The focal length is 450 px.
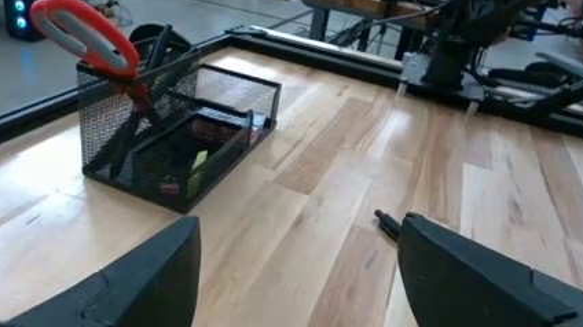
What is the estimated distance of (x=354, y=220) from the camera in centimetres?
37.8

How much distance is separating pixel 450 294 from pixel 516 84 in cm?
72.6

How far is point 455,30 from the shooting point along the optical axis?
64.4 centimetres

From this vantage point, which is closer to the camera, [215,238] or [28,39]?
[215,238]

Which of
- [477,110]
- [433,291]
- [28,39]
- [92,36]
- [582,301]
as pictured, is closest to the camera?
[582,301]

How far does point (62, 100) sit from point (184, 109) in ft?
0.52

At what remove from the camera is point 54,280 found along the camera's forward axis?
26.5 centimetres

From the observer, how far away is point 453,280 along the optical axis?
83mm

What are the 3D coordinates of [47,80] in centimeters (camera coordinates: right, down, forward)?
(-137.3, -46.7, 241.0)

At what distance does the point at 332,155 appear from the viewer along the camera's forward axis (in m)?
0.47

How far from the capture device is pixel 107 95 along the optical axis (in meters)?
0.34

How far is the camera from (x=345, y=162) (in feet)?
1.53

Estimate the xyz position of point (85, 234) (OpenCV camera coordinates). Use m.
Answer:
(-0.145, 0.050, 0.305)

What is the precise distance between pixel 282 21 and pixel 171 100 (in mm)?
3528

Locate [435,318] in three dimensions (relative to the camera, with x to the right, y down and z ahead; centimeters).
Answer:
(2.8, 3.1, 9.0)

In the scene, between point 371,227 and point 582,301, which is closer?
point 582,301

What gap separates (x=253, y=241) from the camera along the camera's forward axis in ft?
1.09

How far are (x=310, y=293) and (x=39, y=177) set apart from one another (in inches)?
9.42

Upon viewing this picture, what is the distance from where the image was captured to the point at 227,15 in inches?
140.75

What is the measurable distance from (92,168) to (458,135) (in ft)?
1.43

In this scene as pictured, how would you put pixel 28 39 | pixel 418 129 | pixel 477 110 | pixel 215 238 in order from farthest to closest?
pixel 28 39, pixel 477 110, pixel 418 129, pixel 215 238

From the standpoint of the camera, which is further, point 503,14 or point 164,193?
point 503,14

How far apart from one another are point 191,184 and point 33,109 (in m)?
0.20
